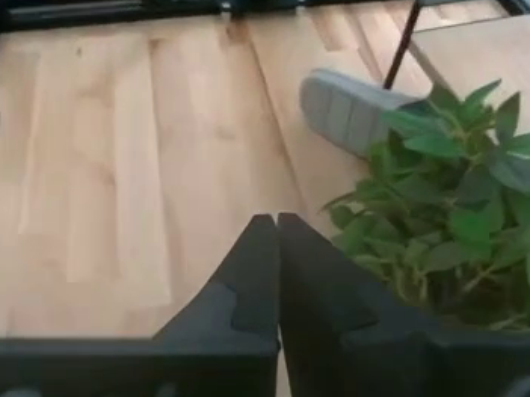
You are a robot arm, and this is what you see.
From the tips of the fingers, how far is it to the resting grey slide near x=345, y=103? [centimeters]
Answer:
Distance is 39.8 cm.
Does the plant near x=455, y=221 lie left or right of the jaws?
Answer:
Looks like right.
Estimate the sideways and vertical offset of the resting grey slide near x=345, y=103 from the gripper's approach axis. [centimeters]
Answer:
Move 10.3 cm right and 7.5 cm down.
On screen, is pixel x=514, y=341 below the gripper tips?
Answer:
Yes.
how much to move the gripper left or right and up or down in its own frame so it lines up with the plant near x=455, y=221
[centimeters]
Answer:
It's 12.2 cm right and 8.7 cm down.
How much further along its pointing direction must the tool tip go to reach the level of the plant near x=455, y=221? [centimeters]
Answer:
Roughly 16.0 cm.
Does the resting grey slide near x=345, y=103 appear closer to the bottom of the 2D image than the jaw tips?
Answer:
No.
